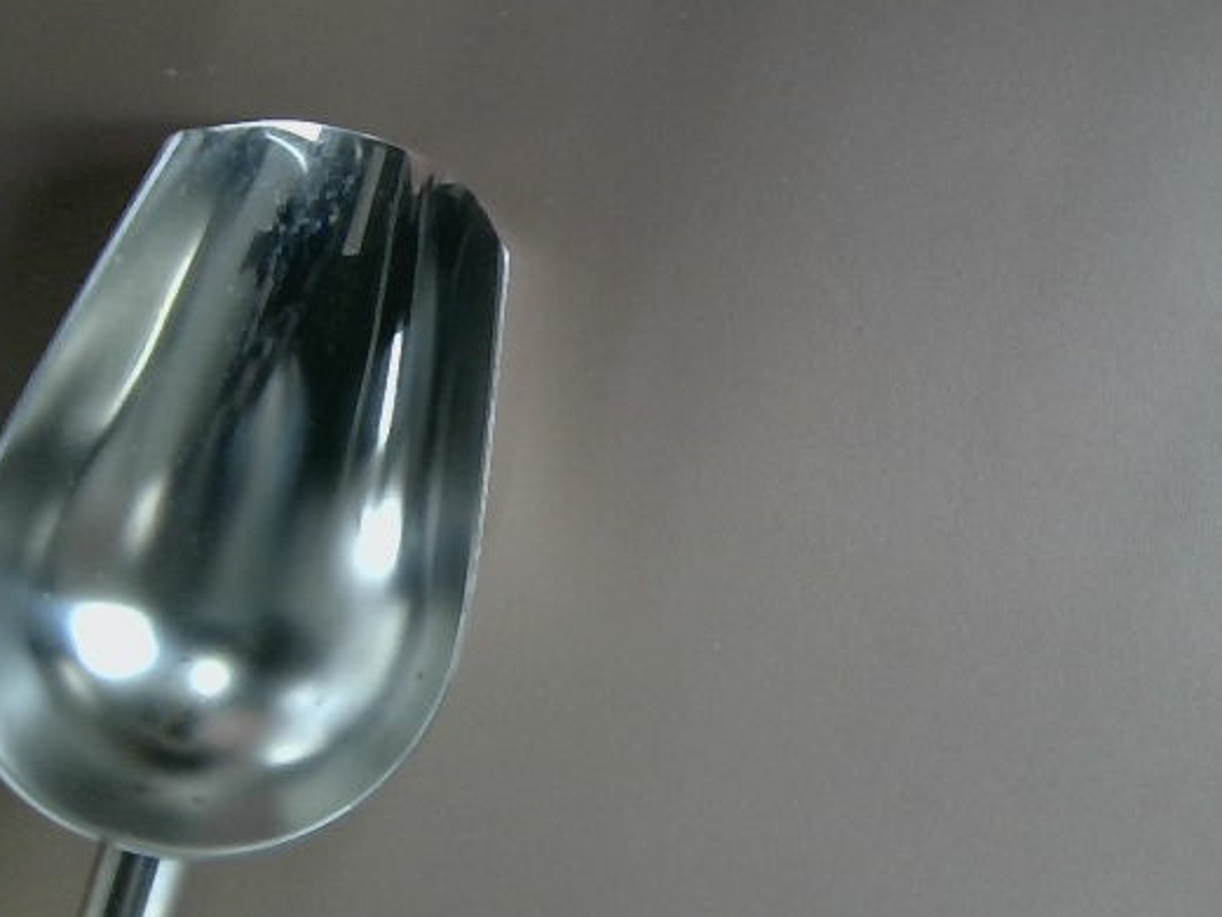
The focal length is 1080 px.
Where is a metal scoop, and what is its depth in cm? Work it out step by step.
Pixel: (242, 542)
Edge pixels: (86, 835), (421, 166)
Apparent size = sqrt((421 - 86)^2 + (835 - 166)^2) = 748 px
Actual size ≈ 15.0 cm
Depth = focal length * actual size / apparent size = 1080 * 15.0 / 748 = 21.7 cm
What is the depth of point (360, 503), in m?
0.23
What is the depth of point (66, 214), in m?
0.23
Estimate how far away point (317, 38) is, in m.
0.23
